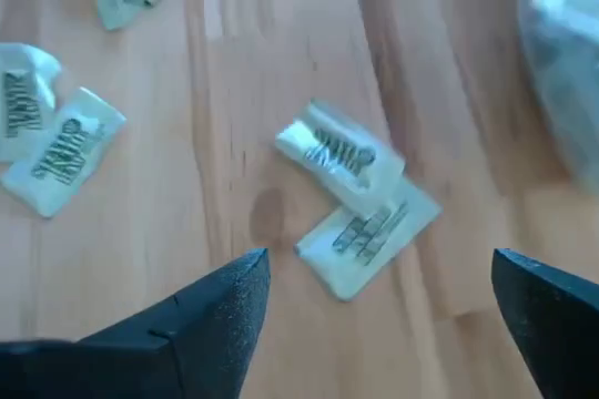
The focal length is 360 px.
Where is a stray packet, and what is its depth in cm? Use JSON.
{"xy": [47, 176], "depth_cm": 18.7}
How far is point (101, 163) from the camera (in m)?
0.189
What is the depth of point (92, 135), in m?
0.192
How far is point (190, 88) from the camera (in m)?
0.199
